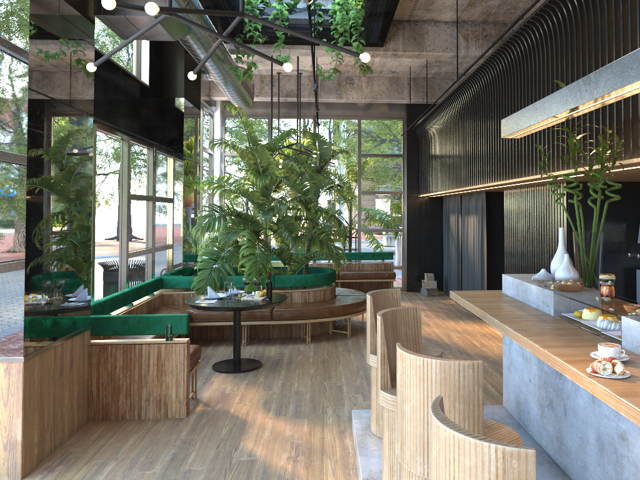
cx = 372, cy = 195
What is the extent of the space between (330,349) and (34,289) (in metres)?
3.85

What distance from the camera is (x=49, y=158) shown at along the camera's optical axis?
3.90 meters

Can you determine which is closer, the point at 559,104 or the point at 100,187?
the point at 559,104

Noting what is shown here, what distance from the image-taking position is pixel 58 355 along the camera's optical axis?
403 centimetres

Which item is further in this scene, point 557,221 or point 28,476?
point 557,221

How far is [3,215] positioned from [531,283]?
3558 millimetres

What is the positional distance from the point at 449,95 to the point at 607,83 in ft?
18.9

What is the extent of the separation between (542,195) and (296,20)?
155 inches

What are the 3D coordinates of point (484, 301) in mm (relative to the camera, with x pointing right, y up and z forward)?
(816, -776, 4066)

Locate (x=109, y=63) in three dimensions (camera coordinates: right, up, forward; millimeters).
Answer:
(-2726, 1367, 5740)

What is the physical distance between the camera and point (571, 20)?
4.63 m

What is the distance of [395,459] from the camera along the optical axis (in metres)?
3.03

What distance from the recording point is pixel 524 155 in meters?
5.70

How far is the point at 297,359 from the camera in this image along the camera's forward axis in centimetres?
644

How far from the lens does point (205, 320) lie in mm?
6970

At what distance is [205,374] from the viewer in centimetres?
585

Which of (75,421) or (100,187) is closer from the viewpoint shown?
(75,421)

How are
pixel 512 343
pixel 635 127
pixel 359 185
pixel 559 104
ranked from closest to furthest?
1. pixel 559 104
2. pixel 635 127
3. pixel 512 343
4. pixel 359 185

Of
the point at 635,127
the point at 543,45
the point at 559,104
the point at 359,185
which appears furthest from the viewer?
the point at 359,185

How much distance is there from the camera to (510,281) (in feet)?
14.1

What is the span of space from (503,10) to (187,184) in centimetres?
499

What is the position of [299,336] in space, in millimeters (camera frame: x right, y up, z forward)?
(-1006, -1925, 7578)

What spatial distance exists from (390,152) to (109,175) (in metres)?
6.88
